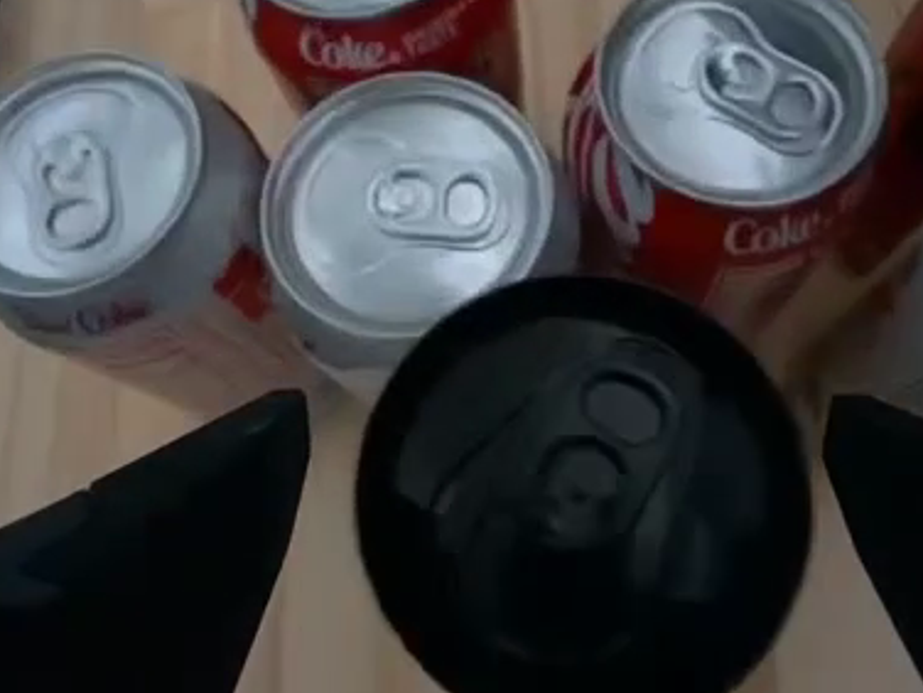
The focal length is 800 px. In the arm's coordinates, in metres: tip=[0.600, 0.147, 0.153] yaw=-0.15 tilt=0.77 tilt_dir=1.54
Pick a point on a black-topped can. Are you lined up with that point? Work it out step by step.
Black-topped can: at (587, 497)
Going straight down, the gripper lands at: (577, 432)
Offset right in the image ≈ 0.001 m
Offset up in the image ≈ -0.010 m
Image right, in the arm's axes = (cos(yaw), sin(yaw)) = (cos(-0.15), sin(-0.15)) = (0.989, -0.149)
Image up, in the arm's axes = (-sin(yaw), cos(yaw)) = (0.149, 0.989)
Move = offset right × image right + offset up × image up = 0.001 × (0.989, -0.149) + (-0.010) × (0.149, 0.989) = (-0.001, -0.010) m
Goal = tip + move = (0.600, 0.147) + (-0.001, -0.010) = (0.599, 0.137) m
Length of the move = √((-0.001)² + (-0.010)²) = 0.010 m
Lined up (within 0.02 m)? 0.010 < 0.02, so yes
